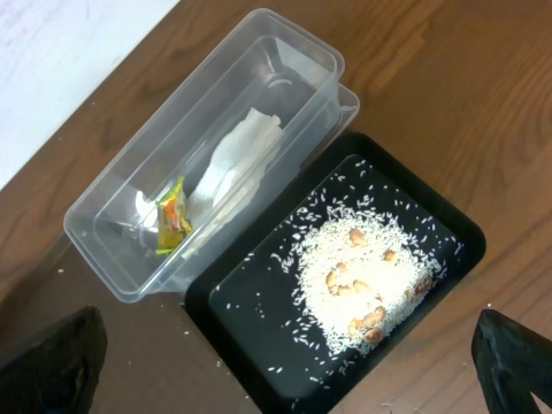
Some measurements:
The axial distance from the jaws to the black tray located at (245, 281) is 0.281 m.
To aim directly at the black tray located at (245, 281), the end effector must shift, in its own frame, down.
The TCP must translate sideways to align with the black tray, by 0.046 m to the left.
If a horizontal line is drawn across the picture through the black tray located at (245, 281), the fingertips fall below it.
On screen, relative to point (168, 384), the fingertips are higher.
